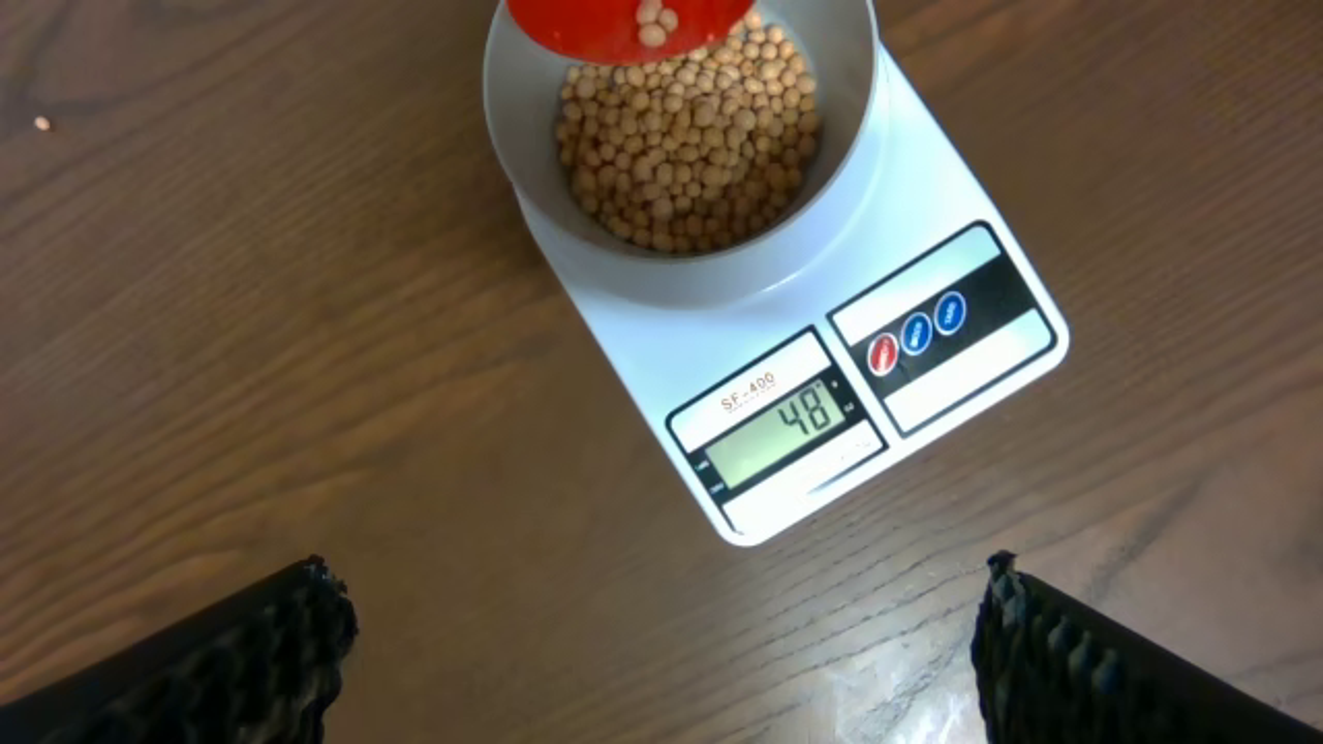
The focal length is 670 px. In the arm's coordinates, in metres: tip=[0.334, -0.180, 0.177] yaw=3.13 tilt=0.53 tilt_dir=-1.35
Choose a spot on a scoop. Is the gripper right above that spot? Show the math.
Scoop: pixel (594, 32)
Where the gripper would land: (721, 487)
Gap right in the picture ~ -0.030 m
Gap up in the picture ~ 0.130 m
Picture right, in the arm's axes = (cos(yaw), sin(yaw)) = (cos(3.13), sin(3.13)) = (-1.000, 0.012)
Picture up, in the arm's axes = (-sin(yaw), cos(yaw)) = (-0.012, -1.000)
Move = gap right * picture right + gap up * picture up = -0.030 * (-1.000, 0.012) + 0.130 * (-0.012, -1.000) = (0.028, -0.130) m
Target = tip + move = (0.334, -0.180) + (0.028, -0.130) = (0.362, -0.310) m
Length of the move = sqrt(0.028**2 + (-0.130)**2) = 0.133 m
Lined up (within 0.02 m)? 0.133 >= 0.02, so no
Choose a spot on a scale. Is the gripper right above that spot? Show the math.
Scale: pixel (801, 370)
Where the gripper would land: (721, 487)
Gap right in the picture ~ 0.029 m
Gap up in the picture ~ 0.044 m
Picture right, in the arm's axes = (cos(yaw), sin(yaw)) = (cos(3.13), sin(3.13)) = (-1.000, 0.012)
Picture up, in the arm's axes = (-sin(yaw), cos(yaw)) = (-0.012, -1.000)
Move = gap right * picture right + gap up * picture up = 0.029 * (-1.000, 0.012) + 0.044 * (-0.012, -1.000) = (-0.030, -0.044) m
Target = tip + move = (0.334, -0.180) + (-0.030, -0.044) = (0.304, -0.224) m
Length of the move = sqrt((-0.030)**2 + (-0.044)**2) = 0.053 m
Lined up (within 0.02 m)? 0.053 >= 0.02, so no
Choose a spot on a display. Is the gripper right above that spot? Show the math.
Display: pixel (807, 414)
Where the gripper would land: (721, 487)
Gap right in the picture ~ 0.032 m
Gap up in the picture ~ 0.028 m
Picture right, in the arm's axes = (cos(yaw), sin(yaw)) = (cos(3.13), sin(3.13)) = (-1.000, 0.012)
Picture up, in the arm's axes = (-sin(yaw), cos(yaw)) = (-0.012, -1.000)
Move = gap right * picture right + gap up * picture up = 0.032 * (-1.000, 0.012) + 0.028 * (-0.012, -1.000) = (-0.032, -0.028) m
Target = tip + move = (0.334, -0.180) + (-0.032, -0.028) = (0.302, -0.208) m
Length of the move = sqrt((-0.032)**2 + (-0.028)**2) = 0.043 m
Lined up (within 0.02 m)? 0.043 >= 0.02, so no
